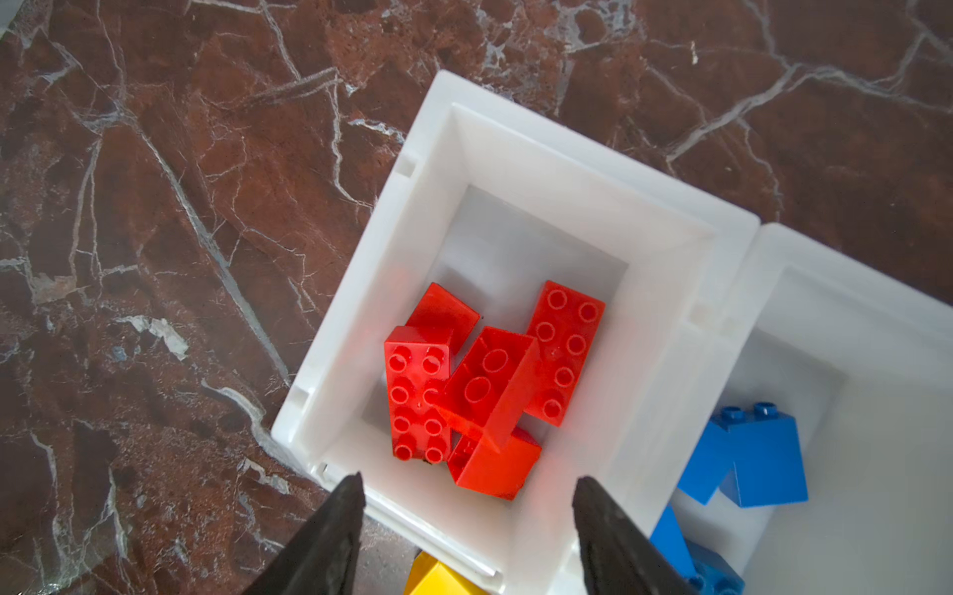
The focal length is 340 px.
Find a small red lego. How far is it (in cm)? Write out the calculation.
Position in the image: (564, 325)
Endpoints: (530, 414), (576, 291)
Span in the image = sqrt((576 - 530)**2 + (414 - 291)**2) = 131 px
True span ~ 6.4 cm
Distance from the camera = focal length * true span / span in the image = 340 * 6.4 / 131 = 16.6 cm
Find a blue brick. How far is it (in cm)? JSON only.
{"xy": [766, 480], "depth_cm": 16.3}
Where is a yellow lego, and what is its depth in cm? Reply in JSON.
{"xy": [432, 573], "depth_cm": 16.4}
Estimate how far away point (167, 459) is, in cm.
21.5
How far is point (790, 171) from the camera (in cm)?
18.0
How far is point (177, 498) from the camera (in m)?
0.214
